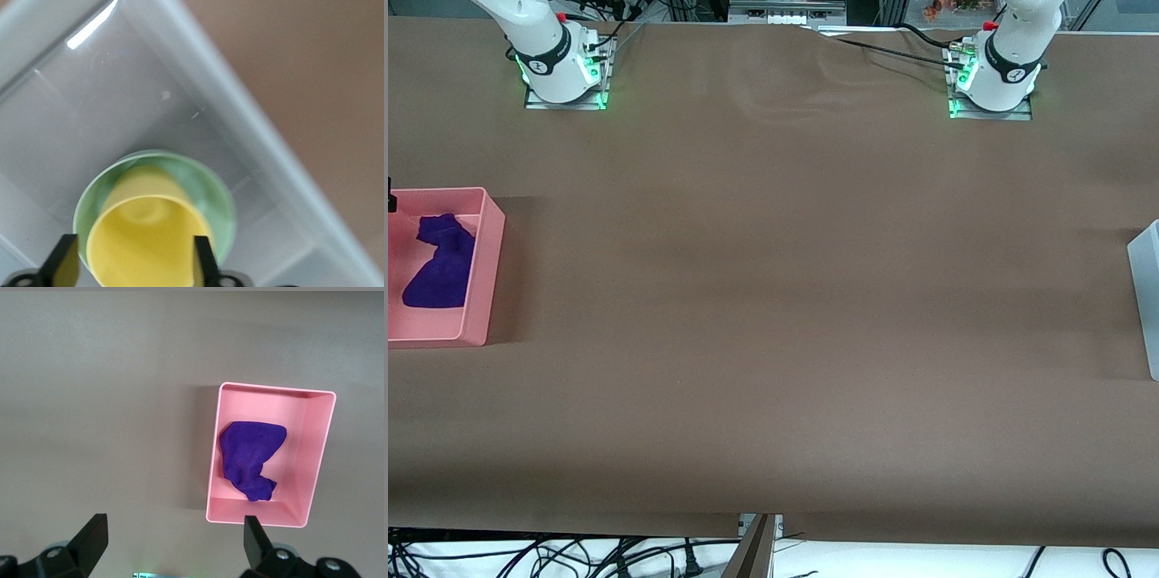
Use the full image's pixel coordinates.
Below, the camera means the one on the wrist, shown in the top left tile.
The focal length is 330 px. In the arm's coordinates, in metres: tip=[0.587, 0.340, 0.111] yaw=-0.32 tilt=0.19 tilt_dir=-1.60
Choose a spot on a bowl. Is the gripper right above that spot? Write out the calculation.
Bowl: pixel (214, 189)
Spot straight below the gripper: (135, 179)
Offset right in the image ≈ 0.065 m
Offset up in the image ≈ -0.023 m
Image right, in the arm's axes = (cos(yaw), sin(yaw)) = (cos(-0.32), sin(-0.32)) = (0.949, -0.315)
Image up, in the arm's axes = (-sin(yaw), cos(yaw)) = (0.315, 0.949)
Move = offset right × image right + offset up × image up = 0.065 × (0.949, -0.315) + (-0.023) × (0.315, 0.949) = (0.054, -0.042) m
Target = tip + move = (0.587, 0.340) + (0.054, -0.042) = (0.641, 0.298) m
Length of the move = √(0.054² + (-0.042)²) = 0.068 m
Lined up (within 0.02 m)? 0.068 ≥ 0.02, so no
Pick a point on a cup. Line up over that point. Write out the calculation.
Cup: pixel (141, 243)
Spot straight below the gripper: (135, 179)
Offset right in the image ≈ 0.003 m
Offset up in the image ≈ -0.053 m
Image right, in the arm's axes = (cos(yaw), sin(yaw)) = (cos(-0.32), sin(-0.32)) = (0.949, -0.315)
Image up, in the arm's axes = (-sin(yaw), cos(yaw)) = (0.315, 0.949)
Move = offset right × image right + offset up × image up = 0.003 × (0.949, -0.315) + (-0.053) × (0.315, 0.949) = (-0.014, -0.051) m
Target = tip + move = (0.587, 0.340) + (-0.014, -0.051) = (0.573, 0.289) m
Length of the move = √((-0.014)² + (-0.051)²) = 0.053 m
Lined up already (within 0.02 m)? 0.053 ≥ 0.02, so no
